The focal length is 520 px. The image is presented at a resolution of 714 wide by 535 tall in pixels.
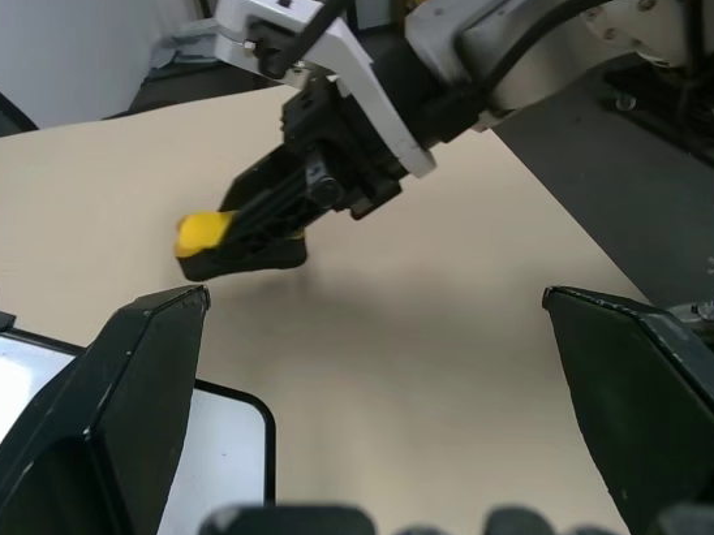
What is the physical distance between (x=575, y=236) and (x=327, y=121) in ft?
0.58

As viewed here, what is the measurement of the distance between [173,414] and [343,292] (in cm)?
20.2

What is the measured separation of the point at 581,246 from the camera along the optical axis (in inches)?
11.89

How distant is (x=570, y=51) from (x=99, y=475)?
20.5 cm

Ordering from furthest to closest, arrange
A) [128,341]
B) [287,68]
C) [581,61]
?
[581,61]
[287,68]
[128,341]

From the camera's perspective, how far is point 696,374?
67mm

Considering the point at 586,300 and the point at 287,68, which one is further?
the point at 287,68

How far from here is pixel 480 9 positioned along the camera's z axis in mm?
190

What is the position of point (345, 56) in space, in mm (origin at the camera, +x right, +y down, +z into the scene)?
(-4, -78, 189)

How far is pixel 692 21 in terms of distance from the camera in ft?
0.59

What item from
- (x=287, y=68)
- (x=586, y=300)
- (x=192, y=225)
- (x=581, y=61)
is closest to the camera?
(x=586, y=300)

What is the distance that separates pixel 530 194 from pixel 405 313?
0.14 meters

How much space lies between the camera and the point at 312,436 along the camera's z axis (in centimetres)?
21.8

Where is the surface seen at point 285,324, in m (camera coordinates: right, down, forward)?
(-0.037, 0.030, 0.267)

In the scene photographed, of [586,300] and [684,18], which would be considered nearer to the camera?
[586,300]

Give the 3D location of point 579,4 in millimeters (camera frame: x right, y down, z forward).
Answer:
(76, -90, 176)

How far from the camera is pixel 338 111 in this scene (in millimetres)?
213

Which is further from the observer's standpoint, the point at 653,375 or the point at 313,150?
the point at 313,150

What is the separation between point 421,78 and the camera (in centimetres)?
20.2

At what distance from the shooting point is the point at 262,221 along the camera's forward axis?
23.1 cm

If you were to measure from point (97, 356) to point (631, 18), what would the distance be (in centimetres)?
19.8

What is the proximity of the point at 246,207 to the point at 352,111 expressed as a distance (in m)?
0.07

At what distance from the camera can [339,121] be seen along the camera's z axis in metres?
0.21
